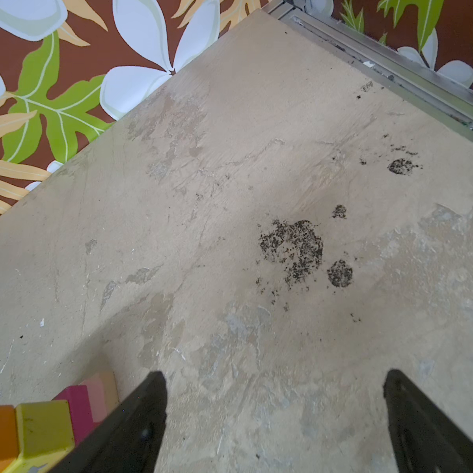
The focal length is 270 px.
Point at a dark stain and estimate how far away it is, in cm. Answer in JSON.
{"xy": [293, 247], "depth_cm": 21.7}
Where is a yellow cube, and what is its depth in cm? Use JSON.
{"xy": [43, 422], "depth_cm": 15.8}
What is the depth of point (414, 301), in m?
0.173
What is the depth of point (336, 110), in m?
0.260
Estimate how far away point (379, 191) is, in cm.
21.2
